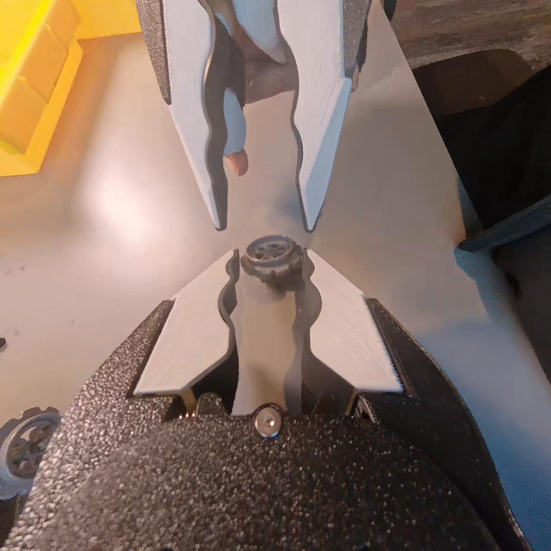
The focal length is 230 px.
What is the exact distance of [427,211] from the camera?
17.5 cm

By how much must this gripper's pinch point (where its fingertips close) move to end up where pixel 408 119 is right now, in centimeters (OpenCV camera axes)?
(11.9, -12.5, 5.4)

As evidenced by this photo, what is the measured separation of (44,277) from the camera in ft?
0.609

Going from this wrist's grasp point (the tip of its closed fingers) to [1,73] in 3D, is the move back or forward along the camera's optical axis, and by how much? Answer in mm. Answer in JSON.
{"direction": "forward", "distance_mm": 132}

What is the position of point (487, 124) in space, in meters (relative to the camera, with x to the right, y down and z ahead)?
(0.174, -0.124, 0.190)

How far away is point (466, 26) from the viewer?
51.30 inches

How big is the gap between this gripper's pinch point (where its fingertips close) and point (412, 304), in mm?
98

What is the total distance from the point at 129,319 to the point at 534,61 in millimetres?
2062

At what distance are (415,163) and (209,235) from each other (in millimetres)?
179

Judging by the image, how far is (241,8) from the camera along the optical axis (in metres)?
0.110

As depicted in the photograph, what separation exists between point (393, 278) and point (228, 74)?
6.13 inches

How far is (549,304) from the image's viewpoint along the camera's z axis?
128mm

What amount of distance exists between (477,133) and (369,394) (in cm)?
24.4

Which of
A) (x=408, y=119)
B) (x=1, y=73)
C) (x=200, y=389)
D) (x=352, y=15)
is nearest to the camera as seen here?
(x=200, y=389)

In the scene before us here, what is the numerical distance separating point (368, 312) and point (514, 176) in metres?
0.158

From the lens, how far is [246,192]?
197mm

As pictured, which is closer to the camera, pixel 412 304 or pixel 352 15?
pixel 352 15

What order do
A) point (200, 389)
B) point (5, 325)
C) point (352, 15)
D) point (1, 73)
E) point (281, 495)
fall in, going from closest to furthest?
point (281, 495) < point (200, 389) < point (352, 15) < point (5, 325) < point (1, 73)

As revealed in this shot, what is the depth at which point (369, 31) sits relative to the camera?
251mm

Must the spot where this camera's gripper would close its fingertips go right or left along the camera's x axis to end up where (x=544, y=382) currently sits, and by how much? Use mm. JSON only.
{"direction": "right", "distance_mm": 154}

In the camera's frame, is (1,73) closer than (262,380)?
No

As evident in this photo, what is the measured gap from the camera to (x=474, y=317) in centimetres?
14.8

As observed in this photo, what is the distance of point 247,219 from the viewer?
0.616 feet

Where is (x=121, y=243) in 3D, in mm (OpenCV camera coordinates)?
(-127, -26, 190)

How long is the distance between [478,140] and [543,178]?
0.082m

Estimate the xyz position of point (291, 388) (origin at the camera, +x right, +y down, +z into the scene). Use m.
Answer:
(0.010, 0.070, 0.144)
